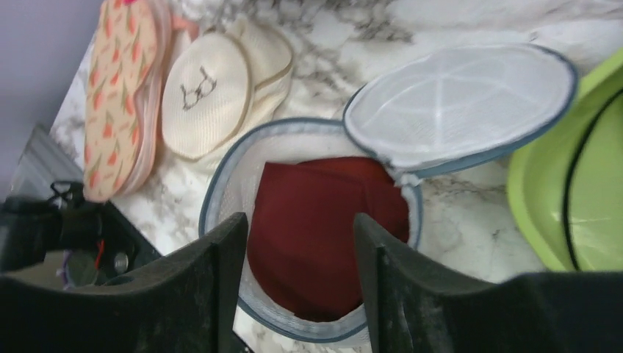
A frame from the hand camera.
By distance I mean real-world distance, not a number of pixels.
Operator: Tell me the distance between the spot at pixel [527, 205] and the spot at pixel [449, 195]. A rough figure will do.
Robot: 3 inches
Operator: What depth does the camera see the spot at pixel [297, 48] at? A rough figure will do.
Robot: 15 inches
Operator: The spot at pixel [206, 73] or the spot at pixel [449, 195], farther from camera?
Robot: The spot at pixel [206, 73]
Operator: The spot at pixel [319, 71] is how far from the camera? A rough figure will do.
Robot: 14 inches
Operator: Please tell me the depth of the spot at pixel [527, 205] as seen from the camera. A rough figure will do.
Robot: 8 inches
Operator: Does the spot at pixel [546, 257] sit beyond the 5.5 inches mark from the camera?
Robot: Yep
